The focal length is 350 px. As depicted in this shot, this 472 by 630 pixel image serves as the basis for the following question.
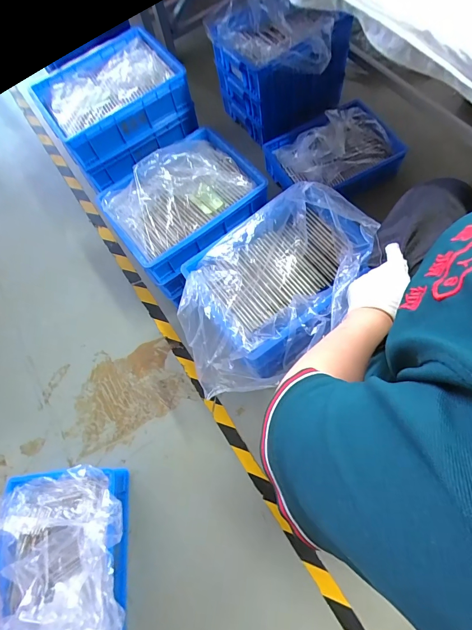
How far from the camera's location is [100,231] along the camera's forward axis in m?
1.348

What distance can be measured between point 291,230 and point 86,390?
802 mm

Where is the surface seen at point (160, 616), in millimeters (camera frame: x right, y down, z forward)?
(-202, 806, 928)

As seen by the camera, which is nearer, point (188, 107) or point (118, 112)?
point (118, 112)

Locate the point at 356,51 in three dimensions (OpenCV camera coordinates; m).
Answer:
(0.471, -1.028, 1.356)

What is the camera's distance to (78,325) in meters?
1.184

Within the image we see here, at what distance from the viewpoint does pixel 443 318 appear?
183 millimetres

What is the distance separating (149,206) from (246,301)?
39.8 centimetres

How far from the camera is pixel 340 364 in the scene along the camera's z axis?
0.343 m

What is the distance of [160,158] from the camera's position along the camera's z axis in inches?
38.58

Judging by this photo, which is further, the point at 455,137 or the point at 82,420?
the point at 455,137

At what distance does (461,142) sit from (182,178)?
965 millimetres

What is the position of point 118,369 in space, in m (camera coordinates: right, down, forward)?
(-0.380, 0.177, 1.120)

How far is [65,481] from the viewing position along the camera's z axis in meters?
0.908

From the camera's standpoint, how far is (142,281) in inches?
48.39

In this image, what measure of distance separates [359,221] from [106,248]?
0.930 meters

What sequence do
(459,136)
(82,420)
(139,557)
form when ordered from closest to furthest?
(139,557)
(82,420)
(459,136)

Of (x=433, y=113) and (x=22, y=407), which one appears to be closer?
(x=22, y=407)

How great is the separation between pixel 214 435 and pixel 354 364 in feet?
2.570

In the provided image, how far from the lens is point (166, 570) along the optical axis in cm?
96.5

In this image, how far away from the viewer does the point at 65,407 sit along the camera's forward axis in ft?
3.570

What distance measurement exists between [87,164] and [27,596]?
3.608ft

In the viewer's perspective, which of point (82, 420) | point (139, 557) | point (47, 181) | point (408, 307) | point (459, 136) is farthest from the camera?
point (47, 181)
